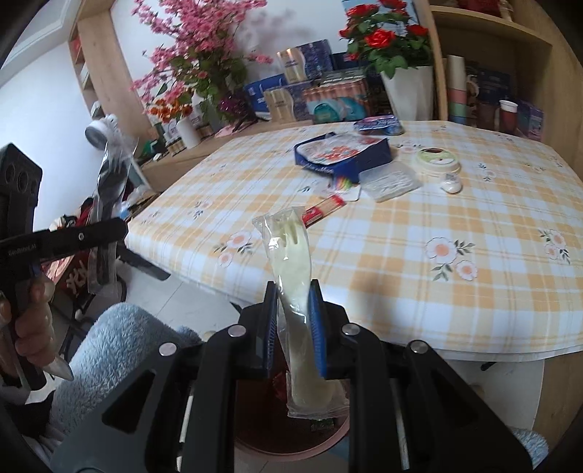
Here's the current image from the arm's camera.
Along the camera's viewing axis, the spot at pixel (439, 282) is 18.3 centimeters out.
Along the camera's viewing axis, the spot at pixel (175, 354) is 6.0 centimeters out.
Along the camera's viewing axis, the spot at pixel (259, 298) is 25.0 centimeters out.
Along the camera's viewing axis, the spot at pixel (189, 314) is 86.6 centimeters out.
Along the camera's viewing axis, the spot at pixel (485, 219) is 21.3 centimeters out.
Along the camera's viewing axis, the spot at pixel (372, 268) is 22.3 centimeters out.
